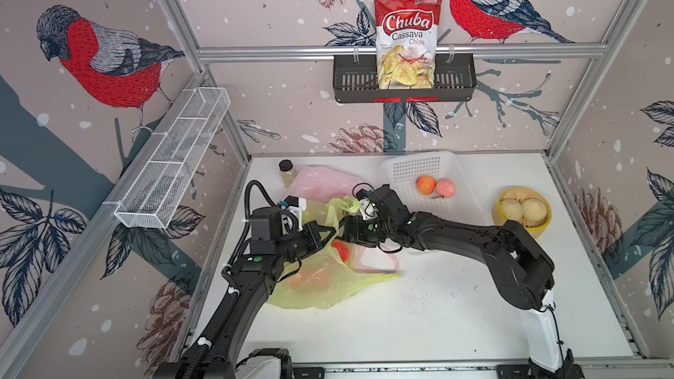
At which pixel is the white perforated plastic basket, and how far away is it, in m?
(401, 170), 1.103 m
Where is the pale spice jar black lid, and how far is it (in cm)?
(286, 166), 106.8 cm
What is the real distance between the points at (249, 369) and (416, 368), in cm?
39.6
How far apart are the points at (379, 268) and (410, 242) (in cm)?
25.9
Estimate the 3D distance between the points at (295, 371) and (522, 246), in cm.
59.5
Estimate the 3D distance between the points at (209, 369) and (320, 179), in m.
0.73
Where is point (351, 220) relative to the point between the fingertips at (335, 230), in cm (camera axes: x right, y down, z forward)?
4.2, -2.8, -0.8
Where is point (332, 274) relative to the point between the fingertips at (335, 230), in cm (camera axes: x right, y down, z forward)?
-0.3, 10.6, -2.2
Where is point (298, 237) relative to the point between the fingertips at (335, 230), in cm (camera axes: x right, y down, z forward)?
-6.7, 0.0, -10.2
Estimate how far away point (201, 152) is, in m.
0.81
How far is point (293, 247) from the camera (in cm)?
70.7
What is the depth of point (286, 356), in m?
0.69
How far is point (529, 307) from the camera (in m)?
0.53
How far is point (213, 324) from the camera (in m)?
0.47
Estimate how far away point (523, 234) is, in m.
0.56
